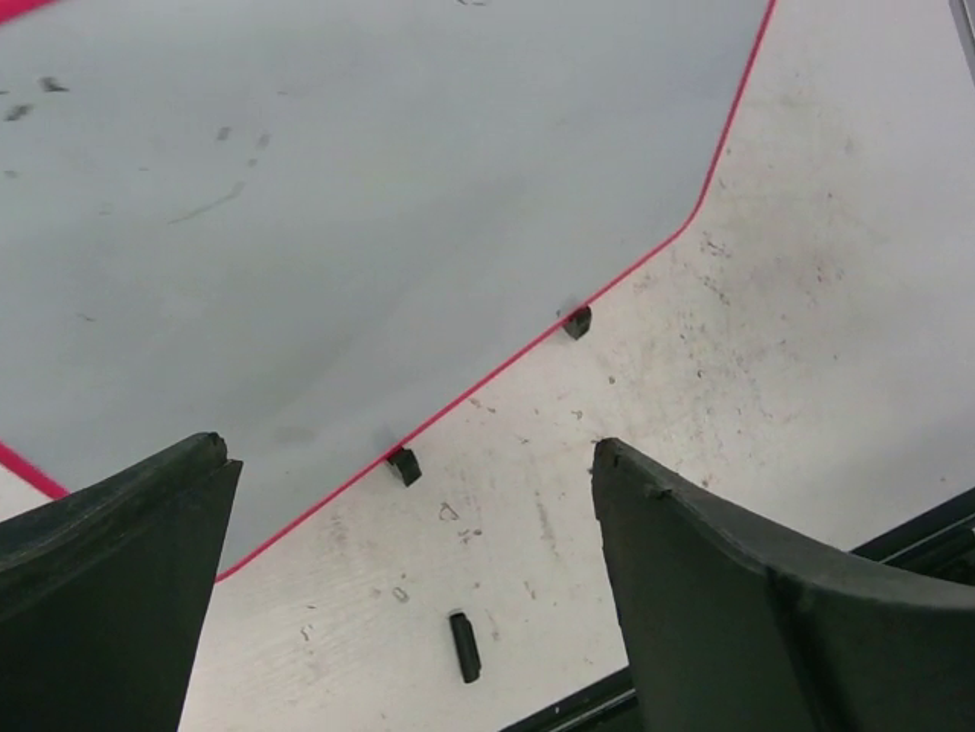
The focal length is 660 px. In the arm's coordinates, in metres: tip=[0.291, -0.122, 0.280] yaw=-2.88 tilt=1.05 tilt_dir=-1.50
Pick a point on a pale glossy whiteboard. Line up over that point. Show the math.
Pale glossy whiteboard: pixel (238, 240)
Spot straight below the gripper: (303, 454)
Offset right in the image ≈ -0.038 m
Offset up in the image ≈ 0.070 m
Image right, in the arm's axes = (cos(yaw), sin(yaw)) = (cos(-2.88), sin(-2.88)) = (-0.966, -0.259)
Image up, in the arm's axes = (-sin(yaw), cos(yaw)) = (0.259, -0.966)
Move = offset right × image right + offset up × image up = -0.038 × (-0.966, -0.259) + 0.070 × (0.259, -0.966) = (0.055, -0.058) m
Target = tip + move = (0.291, -0.122) + (0.055, -0.058) = (0.346, -0.180) m
Length of the move = √(0.055² + (-0.058)²) = 0.080 m
Lined up before the move (within 0.02 m)? 0.080 ≥ 0.02, so no
